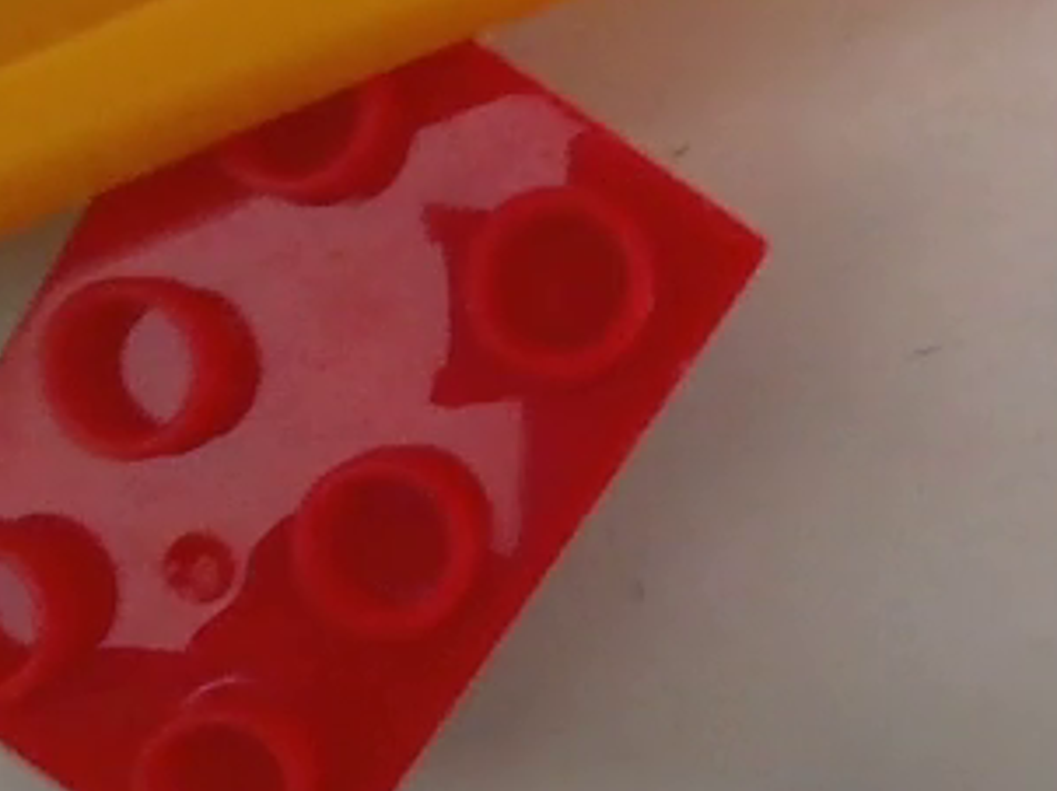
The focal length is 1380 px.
Is the glossy red lego seen at (309,481) too wide for a parallel gripper with a 1.3 centimeters stroke?

Yep.

Give the horizontal direction the glossy red lego seen at (309,481) has to move in to be centred in the image.

right

